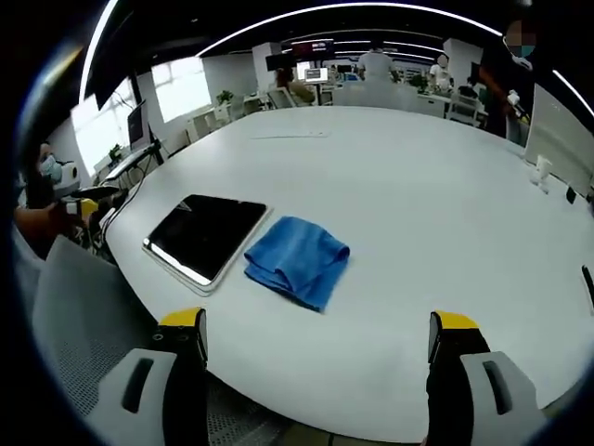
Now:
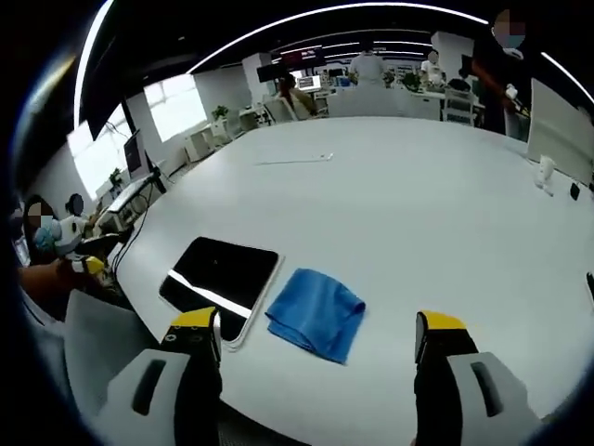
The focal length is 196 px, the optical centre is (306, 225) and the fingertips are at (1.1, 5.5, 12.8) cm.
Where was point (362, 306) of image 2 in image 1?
[346, 251]
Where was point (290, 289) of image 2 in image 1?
[272, 234]
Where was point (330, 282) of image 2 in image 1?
[315, 228]
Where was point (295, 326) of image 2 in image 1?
[272, 267]
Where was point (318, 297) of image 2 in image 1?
[300, 241]
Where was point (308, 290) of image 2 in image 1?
[291, 235]
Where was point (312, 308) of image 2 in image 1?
[292, 251]
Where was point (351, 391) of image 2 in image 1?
[329, 347]
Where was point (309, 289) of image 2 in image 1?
[292, 234]
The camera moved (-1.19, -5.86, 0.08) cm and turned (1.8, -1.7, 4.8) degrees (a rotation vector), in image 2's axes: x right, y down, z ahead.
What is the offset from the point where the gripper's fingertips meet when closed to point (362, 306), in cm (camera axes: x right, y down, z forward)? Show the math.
In image 1: (346, 251)
Lens distortion: too large to triangulate
Depth by eye ≈ 20.6 cm
Right of the camera ≈ 6.5 cm
Down from the camera ≈ 9.3 cm
From the fingertips = (right, down, depth) − fingertips = (6.5, 9.3, 20.6) − (1.1, 5.5, 12.8) = (5.4, 3.8, 7.8) cm
Between the fingers? no
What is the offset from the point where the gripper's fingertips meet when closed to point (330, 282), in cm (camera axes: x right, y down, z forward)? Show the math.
In image 1: (315, 228)
Lens distortion: small
With the camera's turn undone = (315, 228) rotated by (-1.8, 1.7, -4.8) degrees = (321, 233)
Disparity in y = 233 − 282 = -49 px
Pixels from centre = 233 − 225 = 8 px
Depth = (focal length × move down − pixels from centre × move ahead) ÷ disparity = (196 × (-5.86) − 8 × 0.08) ÷ (-49) = (-1148.56 − 0.64) ÷ (-49) = -1149.2 ÷ (-49) = 23.5 cm
Right of the camera ≈ 3.0 cm
Down from the camera ≈ 7.0 cm
From the fingertips = (right, down, depth) − fingertips = (3.0, 7.0, 23.5) − (1.1, 5.5, 12.8) = (1.9, 1.5, 10.7) cm
Between the fingers? no
